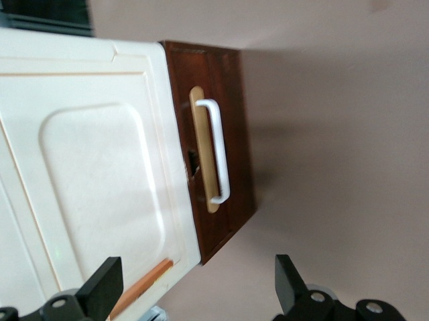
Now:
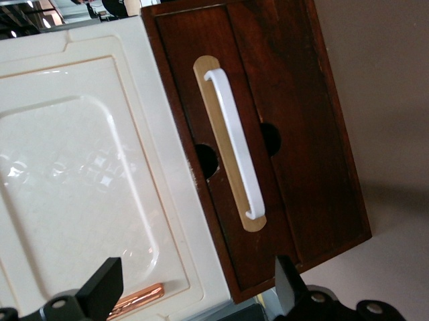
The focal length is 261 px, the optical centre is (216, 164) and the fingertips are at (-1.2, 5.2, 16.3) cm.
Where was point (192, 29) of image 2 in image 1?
[190, 65]
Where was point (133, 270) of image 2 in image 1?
[149, 252]
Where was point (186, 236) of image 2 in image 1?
[180, 220]
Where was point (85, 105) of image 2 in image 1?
[123, 112]
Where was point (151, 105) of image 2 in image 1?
[166, 118]
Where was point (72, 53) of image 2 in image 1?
[117, 64]
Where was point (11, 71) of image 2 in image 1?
[70, 70]
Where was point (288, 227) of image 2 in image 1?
[227, 207]
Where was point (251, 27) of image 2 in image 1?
[217, 71]
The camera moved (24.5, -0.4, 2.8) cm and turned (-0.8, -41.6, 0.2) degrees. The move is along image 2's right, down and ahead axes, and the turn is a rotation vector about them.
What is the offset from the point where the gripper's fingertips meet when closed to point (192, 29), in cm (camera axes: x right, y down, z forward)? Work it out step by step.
Same point in image 1: (190, 65)
Lens distortion: small
With the camera's turn undone = (190, 65) rotated by (0.8, 41.6, -0.2) degrees = (405, 37)
Disparity in x = 405 - 192 = 213 px
Pixels from centre = 405 - 216 = 189 px
Depth = (focal length · move right - pixels from centre · move ahead) / disparity = (261 · 24.5 - 189 · 2.8) / 213 = (6394.5 - 529.2) / 213 = 5865.3 / 213 = 27.5 cm
Right of the camera ≈ -2.5 cm
Down from the camera ≈ -14.4 cm
Offset = (right, down, depth) - fingertips = (-2.5, -14.4, 27.5) - (-1.2, 5.2, 16.3) = (-1.3, -19.6, 11.2) cm
If I closed now, would that point be between the fingertips? no
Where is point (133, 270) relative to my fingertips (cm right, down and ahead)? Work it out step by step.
Same point in image 1: (149, 252)
Lens distortion: small
With the camera's turn undone = (149, 252) rotated by (0.8, 41.6, -0.2) degrees = (350, 255)
Disparity in x = 350 - 133 = 217 px
Pixels from centre = 350 - 216 = 134 px
Depth = (focal length · move right - pixels from centre · move ahead) / disparity = (261 · 24.5 - 134 · 2.8) / 217 = (6394.5 - 375.2) / 217 = 6019.3 / 217 = 27.7 cm
Right of the camera ≈ -8.9 cm
Down from the camera ≈ 11.4 cm
Offset = (right, down, depth) - fingertips = (-8.9, 11.4, 27.7) - (-1.2, 5.2, 16.3) = (-7.7, 6.2, 11.4) cm
If I closed now, would that point be between the fingertips? no
